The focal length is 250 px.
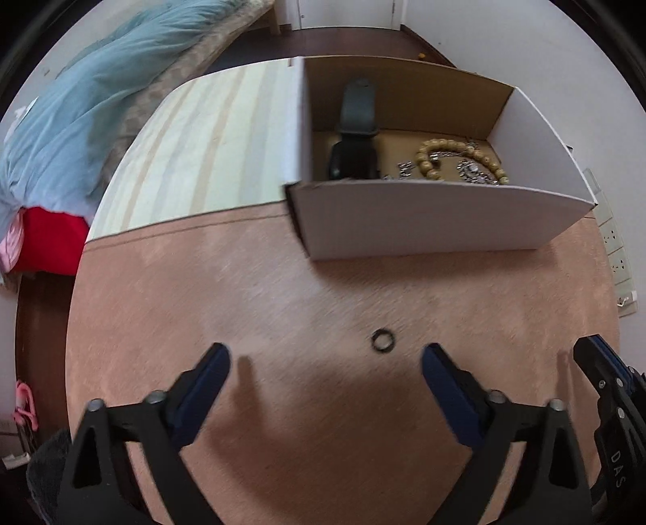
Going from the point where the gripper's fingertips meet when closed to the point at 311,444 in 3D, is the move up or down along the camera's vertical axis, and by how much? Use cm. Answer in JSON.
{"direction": "down", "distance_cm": 5.8}

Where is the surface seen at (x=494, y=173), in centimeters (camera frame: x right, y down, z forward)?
(14.2, -8.4, 15.8)

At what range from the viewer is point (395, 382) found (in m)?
0.120

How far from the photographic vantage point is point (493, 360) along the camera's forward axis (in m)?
0.118

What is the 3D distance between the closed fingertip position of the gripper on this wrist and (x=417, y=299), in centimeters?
5.7

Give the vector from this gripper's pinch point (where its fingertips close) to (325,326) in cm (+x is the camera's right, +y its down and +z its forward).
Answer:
(0.1, -0.6, 0.1)

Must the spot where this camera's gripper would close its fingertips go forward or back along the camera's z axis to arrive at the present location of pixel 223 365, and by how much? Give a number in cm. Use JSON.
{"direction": "back", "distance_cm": 2.5}

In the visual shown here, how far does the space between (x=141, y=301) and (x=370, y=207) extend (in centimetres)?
16.3

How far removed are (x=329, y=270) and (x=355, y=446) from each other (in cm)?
10.1

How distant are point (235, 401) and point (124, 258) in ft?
0.478

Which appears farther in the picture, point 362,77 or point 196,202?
point 196,202

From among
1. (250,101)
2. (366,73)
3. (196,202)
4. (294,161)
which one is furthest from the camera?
(250,101)

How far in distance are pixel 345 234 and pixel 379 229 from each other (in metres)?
0.016

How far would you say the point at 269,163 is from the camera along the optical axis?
0.172 m

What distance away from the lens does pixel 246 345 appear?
0.427 feet

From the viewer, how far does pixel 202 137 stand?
0.628 feet

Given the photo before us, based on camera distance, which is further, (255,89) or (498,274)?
(255,89)

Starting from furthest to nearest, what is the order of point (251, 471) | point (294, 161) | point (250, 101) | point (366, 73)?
point (250, 101) > point (366, 73) > point (251, 471) > point (294, 161)

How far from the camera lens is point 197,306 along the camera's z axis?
139 millimetres

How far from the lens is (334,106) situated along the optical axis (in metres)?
0.154

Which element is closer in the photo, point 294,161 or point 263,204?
point 294,161

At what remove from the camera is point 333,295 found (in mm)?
137

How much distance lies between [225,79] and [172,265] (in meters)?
0.267

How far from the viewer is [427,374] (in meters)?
0.103

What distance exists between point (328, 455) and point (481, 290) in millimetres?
133

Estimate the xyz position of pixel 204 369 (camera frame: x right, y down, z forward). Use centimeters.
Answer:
(-4.9, 3.9, 8.8)

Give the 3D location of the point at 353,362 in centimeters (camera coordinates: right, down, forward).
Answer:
(1.5, 4.7, 12.5)
